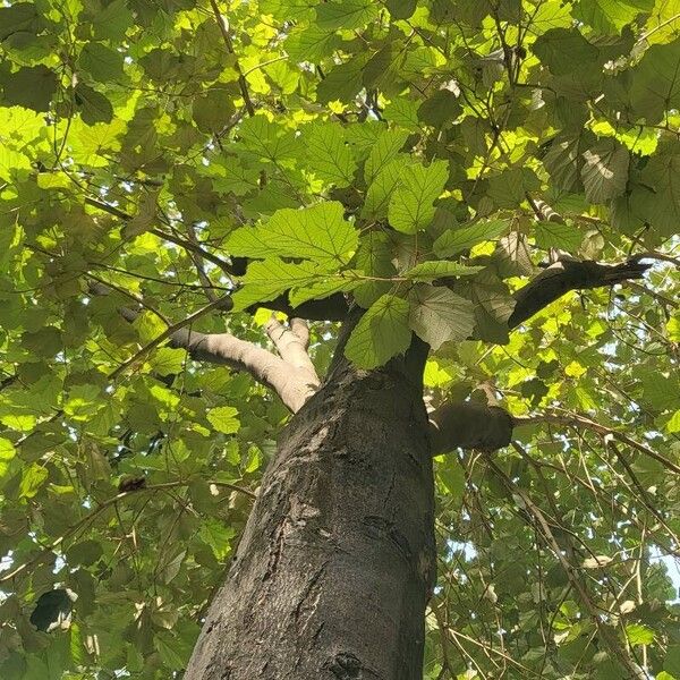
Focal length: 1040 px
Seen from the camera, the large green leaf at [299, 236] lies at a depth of 142.9 cm.
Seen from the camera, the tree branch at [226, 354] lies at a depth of 289.8 cm.
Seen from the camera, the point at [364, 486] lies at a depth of 168.3 cm.
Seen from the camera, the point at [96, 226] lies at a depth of 219.6 cm.
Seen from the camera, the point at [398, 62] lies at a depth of 202.0 cm.
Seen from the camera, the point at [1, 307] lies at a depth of 218.0 cm.
